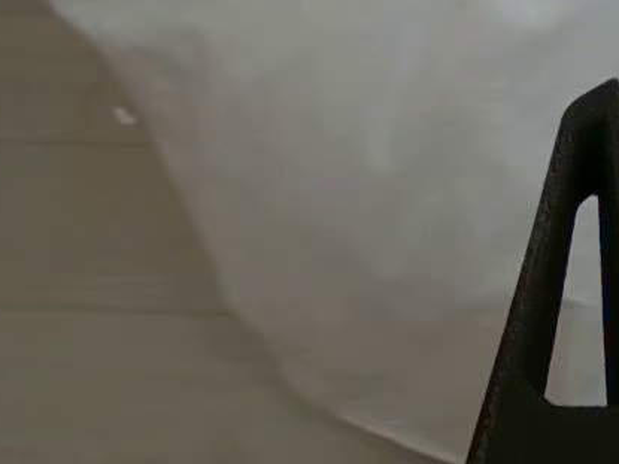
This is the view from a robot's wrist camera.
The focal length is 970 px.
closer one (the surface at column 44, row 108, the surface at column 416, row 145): The surface at column 416, row 145
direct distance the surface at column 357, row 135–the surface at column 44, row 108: 78.5 centimeters
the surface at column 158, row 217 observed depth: 104.7 centimeters
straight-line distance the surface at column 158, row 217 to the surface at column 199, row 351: 16.9 centimeters
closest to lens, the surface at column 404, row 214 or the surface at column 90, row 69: The surface at column 404, row 214
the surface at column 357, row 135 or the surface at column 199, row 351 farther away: The surface at column 199, row 351
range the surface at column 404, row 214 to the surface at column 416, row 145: 4.0 centimeters
